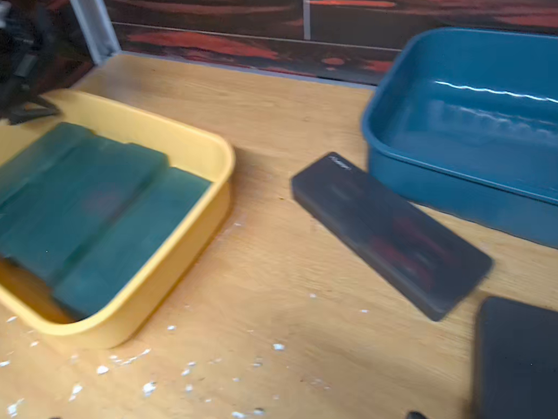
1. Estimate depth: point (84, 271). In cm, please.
That's 33.8cm.
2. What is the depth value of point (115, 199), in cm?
Roughly 40.3cm from the viewpoint.
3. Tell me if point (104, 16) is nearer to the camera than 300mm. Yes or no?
No.
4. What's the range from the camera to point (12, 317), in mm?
Looks like 340mm.
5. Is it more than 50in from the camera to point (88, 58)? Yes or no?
No.
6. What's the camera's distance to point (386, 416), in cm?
It's about 28.2cm away.
